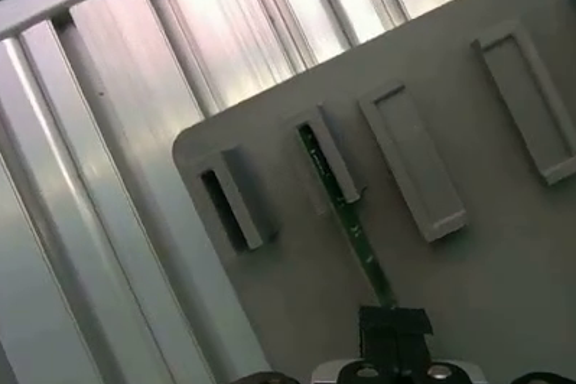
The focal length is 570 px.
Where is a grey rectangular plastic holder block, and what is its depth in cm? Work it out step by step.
Position in the image: (505, 48)
Opposite edges: (495, 28), (571, 176)
Size in the image = sqrt((571 - 495)^2 + (176 - 28)^2) = 166 px
True size: about 5.8 cm
Depth = focal length * true size / size in the image = 570 * 5.8 / 166 = 19.9 cm
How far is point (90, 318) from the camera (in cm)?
22.3
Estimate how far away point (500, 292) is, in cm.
21.1
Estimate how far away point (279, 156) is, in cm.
21.5
